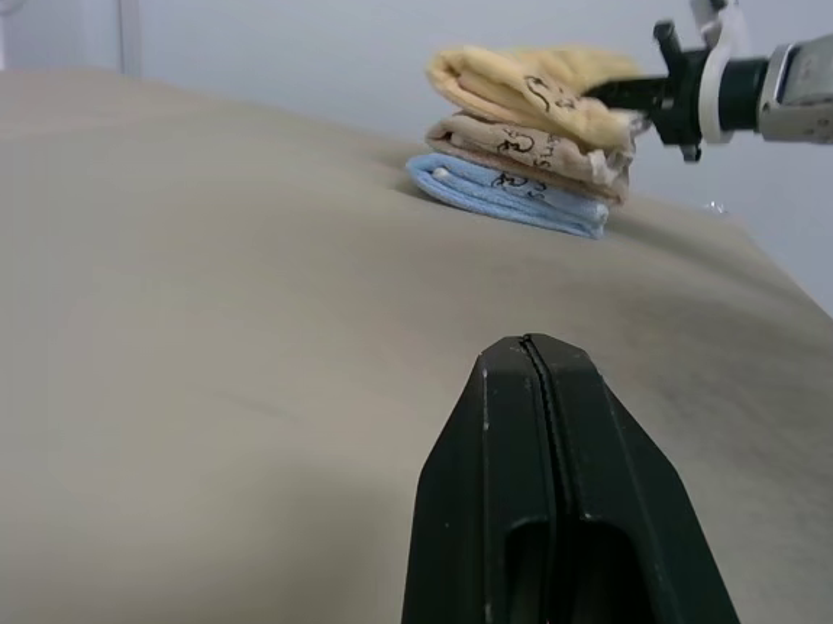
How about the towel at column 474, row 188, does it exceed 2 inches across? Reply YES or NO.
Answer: NO.
